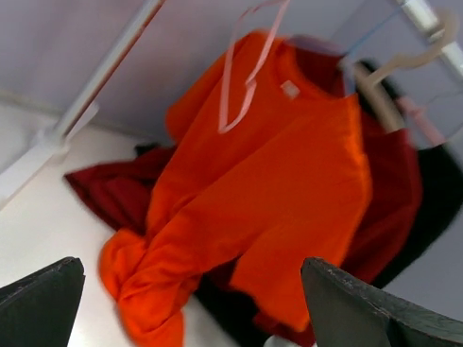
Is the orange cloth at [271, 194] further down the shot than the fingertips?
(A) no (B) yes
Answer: A
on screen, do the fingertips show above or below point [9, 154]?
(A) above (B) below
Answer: B
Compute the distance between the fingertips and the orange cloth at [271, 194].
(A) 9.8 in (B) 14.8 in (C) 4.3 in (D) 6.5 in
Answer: B
